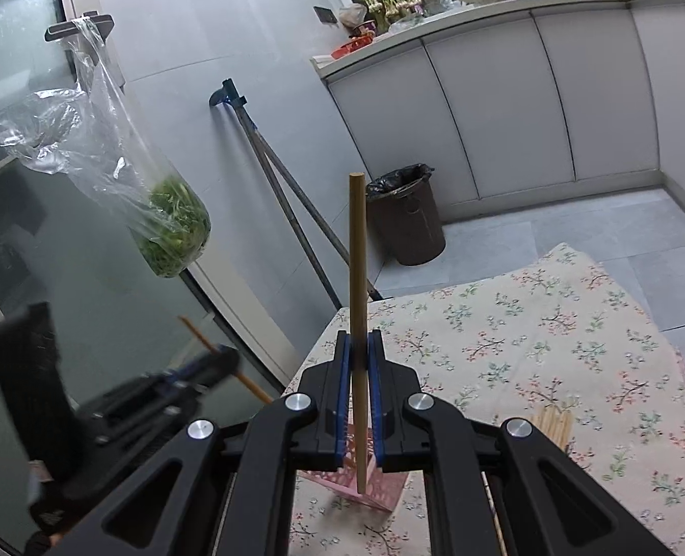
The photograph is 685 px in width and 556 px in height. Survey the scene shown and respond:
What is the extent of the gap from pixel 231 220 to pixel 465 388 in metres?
0.566

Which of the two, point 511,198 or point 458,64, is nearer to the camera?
point 458,64

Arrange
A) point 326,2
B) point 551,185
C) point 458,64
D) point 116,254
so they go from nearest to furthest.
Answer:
point 116,254 < point 458,64 < point 551,185 < point 326,2

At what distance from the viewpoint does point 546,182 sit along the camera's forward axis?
95.6 centimetres

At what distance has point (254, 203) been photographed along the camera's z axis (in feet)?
2.363

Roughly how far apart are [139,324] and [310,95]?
93.0 cm

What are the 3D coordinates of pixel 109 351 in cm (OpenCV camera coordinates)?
(-30.5, 9.8, 31.8)

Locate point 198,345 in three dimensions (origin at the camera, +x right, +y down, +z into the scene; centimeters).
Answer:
(-22.1, 10.5, 43.8)

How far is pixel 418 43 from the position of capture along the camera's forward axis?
819 mm

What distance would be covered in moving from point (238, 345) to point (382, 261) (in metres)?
0.819

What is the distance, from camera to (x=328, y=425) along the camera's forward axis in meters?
0.071

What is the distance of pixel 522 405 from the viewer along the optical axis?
307mm

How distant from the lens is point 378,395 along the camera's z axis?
82 mm

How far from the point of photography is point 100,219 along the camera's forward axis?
0.330 m

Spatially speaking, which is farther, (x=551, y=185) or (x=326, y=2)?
(x=326, y=2)

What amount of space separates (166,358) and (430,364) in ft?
1.243

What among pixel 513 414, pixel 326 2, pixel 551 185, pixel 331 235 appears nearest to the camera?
pixel 513 414

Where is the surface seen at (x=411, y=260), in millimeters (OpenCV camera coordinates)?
(253, -64, 1133)

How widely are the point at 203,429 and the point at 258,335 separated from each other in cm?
48.9

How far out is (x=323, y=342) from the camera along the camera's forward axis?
1.939ft

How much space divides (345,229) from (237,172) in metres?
0.454

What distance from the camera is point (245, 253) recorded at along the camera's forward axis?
68.6 cm

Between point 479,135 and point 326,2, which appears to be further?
point 326,2
